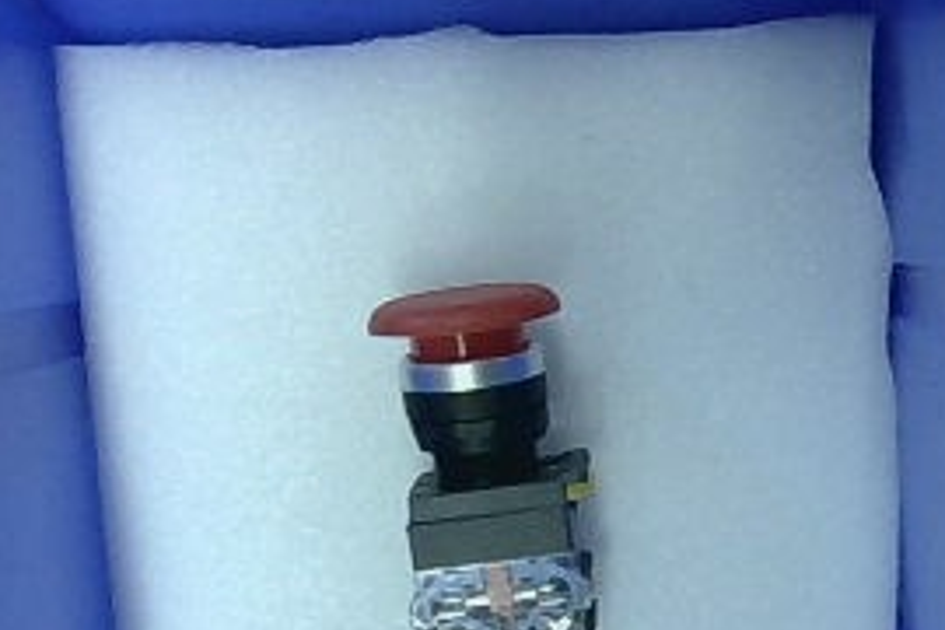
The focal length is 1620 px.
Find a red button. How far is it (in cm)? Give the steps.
Position in the image: (474, 320)
Endpoints: (373, 333), (550, 313)
Size in the image = √((550 - 373)² + (333 - 313)²) = 178 px
Physical size ≈ 3.4 cm
Distance = focal length × physical size / size in the image = 1620 × 3.4 / 178 = 30.9 cm
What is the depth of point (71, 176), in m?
0.34
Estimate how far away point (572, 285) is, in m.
0.34
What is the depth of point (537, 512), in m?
0.32
